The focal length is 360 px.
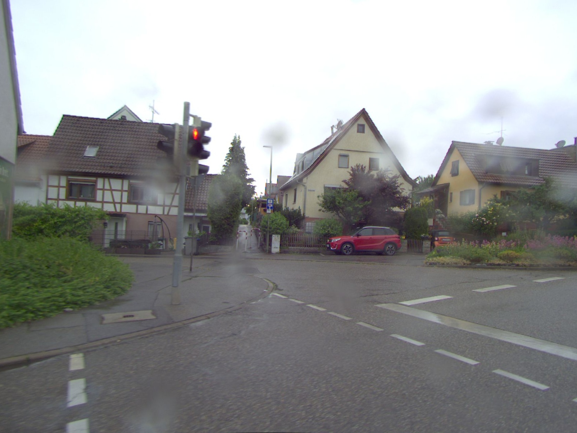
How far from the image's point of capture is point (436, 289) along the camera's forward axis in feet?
27.7

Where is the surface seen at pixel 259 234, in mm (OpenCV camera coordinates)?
(-2044, 1208, 24792)

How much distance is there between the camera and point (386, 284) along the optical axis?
29.6 ft

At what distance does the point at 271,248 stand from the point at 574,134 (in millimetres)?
43331

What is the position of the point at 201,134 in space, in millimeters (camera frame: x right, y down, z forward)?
(-1569, -1415, 6316)

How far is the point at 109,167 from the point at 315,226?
46.4 ft

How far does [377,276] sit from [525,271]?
513 cm

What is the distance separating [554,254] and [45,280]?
625 inches

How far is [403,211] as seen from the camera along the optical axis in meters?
25.1

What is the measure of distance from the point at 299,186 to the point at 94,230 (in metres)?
14.3

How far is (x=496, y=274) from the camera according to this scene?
429 inches

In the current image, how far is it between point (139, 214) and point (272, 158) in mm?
9902

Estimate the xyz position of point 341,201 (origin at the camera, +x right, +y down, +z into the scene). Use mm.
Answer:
(3275, -925, 22357)

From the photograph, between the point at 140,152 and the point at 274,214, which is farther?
the point at 140,152

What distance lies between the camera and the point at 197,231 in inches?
834

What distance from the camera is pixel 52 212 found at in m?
20.0

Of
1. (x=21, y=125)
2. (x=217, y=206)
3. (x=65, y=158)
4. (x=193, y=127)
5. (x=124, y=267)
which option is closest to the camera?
(x=193, y=127)

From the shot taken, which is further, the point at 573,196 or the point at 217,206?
the point at 573,196

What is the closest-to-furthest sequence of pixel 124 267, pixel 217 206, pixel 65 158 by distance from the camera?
pixel 124 267
pixel 217 206
pixel 65 158

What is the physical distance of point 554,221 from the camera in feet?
81.7

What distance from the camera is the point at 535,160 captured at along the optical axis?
29.2 meters

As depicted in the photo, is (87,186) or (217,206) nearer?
(217,206)

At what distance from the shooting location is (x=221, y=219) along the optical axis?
2051 cm
